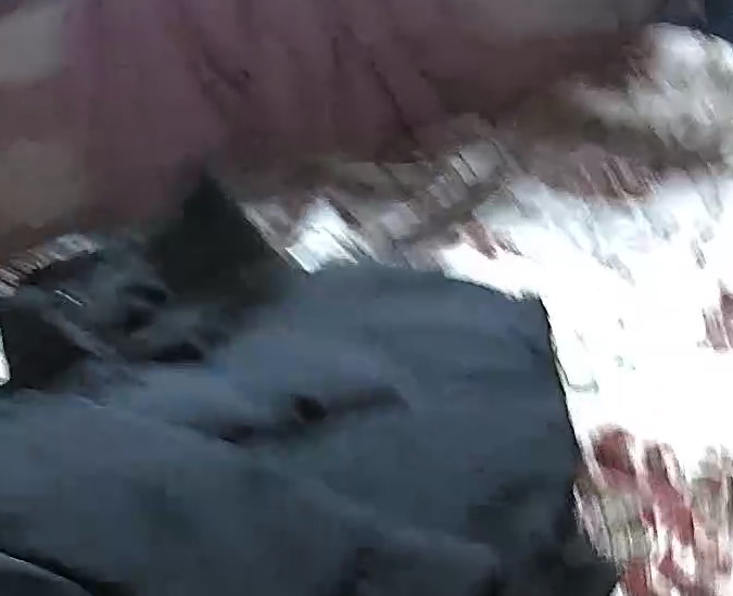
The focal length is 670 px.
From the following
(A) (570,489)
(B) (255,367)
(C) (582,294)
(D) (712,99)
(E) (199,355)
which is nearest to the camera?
(A) (570,489)

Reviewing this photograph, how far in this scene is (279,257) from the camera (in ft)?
1.434

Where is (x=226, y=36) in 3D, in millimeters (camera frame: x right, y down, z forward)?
(-205, -430, 1005)

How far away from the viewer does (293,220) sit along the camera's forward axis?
843 millimetres

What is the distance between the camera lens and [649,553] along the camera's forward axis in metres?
0.285

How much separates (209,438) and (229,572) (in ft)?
0.214

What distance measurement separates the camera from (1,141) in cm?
107.3

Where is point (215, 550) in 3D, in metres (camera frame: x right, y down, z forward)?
(-0.045, 0.076, 0.189)

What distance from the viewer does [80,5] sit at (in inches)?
38.85

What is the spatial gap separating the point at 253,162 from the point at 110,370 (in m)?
0.747

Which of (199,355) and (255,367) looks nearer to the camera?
(255,367)

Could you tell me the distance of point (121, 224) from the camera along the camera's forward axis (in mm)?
1131

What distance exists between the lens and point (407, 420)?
10.02 inches

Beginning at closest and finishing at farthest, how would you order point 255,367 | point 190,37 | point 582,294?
point 255,367
point 582,294
point 190,37

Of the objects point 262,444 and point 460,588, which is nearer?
point 460,588

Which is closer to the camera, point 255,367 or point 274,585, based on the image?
point 274,585

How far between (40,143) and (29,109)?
0.228ft

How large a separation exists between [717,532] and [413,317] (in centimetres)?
18.6

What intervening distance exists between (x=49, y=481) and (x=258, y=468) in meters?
0.075

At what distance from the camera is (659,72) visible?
88.8 centimetres

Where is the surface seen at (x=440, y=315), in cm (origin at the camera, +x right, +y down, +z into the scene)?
(3.6, 0.8, 33.1)

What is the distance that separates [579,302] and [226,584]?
0.459 meters

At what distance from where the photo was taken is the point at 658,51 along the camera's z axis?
910mm
